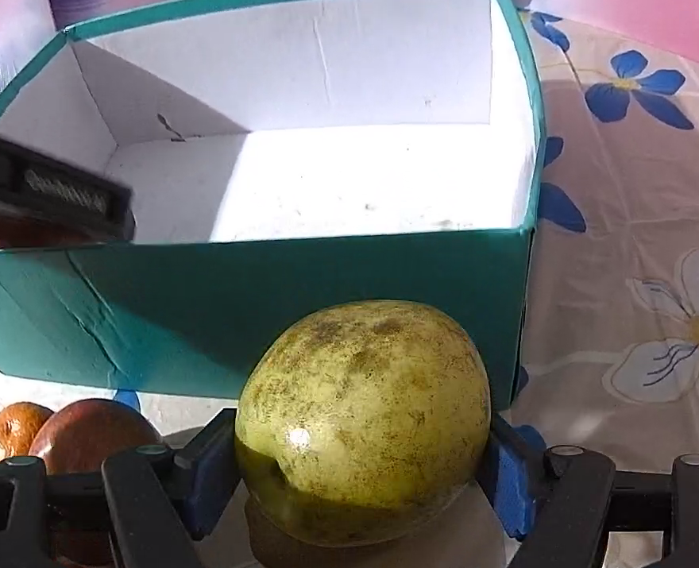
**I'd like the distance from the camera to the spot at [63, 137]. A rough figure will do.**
35 cm

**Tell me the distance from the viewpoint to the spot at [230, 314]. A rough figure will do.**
21 cm

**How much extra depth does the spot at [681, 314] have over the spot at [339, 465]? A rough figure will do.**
15 cm

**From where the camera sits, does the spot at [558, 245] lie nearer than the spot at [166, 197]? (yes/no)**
Yes

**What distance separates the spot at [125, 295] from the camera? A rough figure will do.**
21 cm

